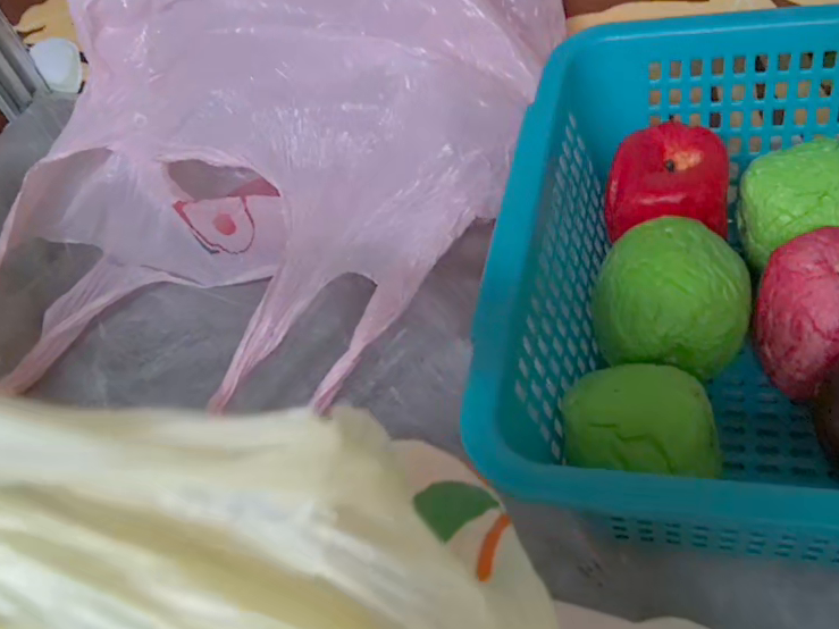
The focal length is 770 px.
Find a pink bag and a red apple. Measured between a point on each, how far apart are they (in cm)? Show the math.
Pink bag: at (322, 27), depth ~ 42.5 cm
Red apple: at (671, 159), depth ~ 38.9 cm
Gap in the image plane ~ 20.0 cm
Depth gap = 42.5 - 38.9 = 3.6 cm
Distance = sqrt(gap in the image plane**2 + depth gap**2) = sqrt(20.0**2 + 3.6**2) = 20.3 cm
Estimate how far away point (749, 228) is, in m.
0.382
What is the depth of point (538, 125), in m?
0.364
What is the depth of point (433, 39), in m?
0.406
